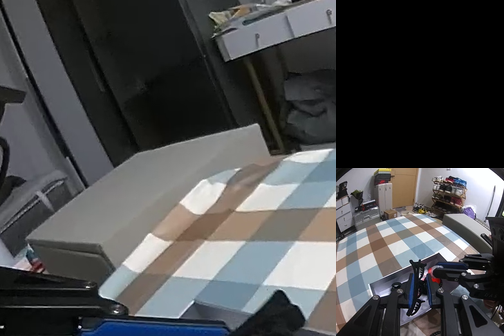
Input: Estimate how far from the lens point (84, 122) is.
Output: 3.08 metres
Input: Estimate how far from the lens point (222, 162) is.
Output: 0.63 metres
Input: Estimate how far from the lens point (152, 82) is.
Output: 2.36 metres
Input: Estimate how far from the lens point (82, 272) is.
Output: 0.61 metres
